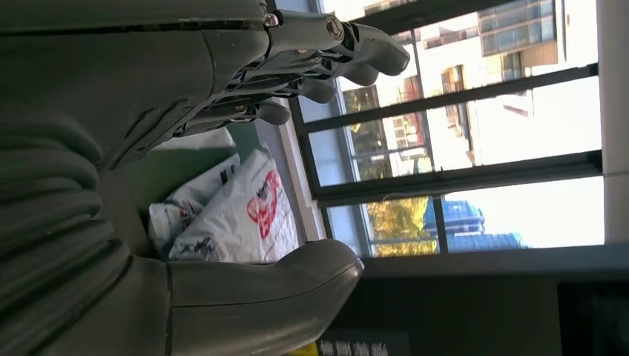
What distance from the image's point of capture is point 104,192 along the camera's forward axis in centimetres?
31.7
